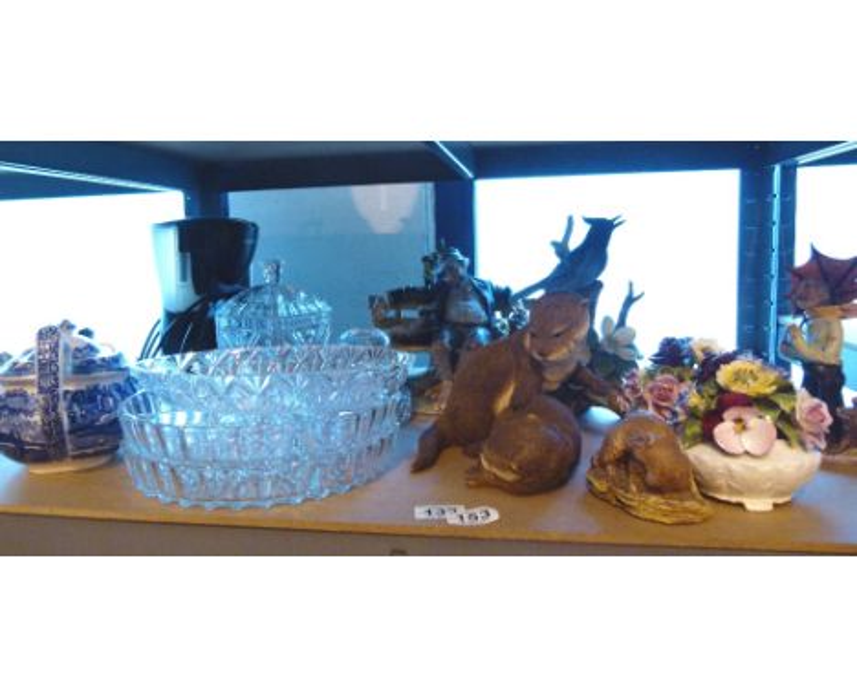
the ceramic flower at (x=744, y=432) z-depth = 65.0 cm
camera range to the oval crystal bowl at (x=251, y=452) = 70.1 cm
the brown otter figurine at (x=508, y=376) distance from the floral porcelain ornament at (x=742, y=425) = 22.5 cm
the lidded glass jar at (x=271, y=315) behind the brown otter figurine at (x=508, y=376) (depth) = 24.7 cm
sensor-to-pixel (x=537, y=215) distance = 126.2 cm
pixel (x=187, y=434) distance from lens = 69.3 cm
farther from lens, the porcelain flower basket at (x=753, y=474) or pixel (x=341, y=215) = pixel (x=341, y=215)
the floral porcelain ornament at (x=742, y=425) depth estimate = 65.3 cm
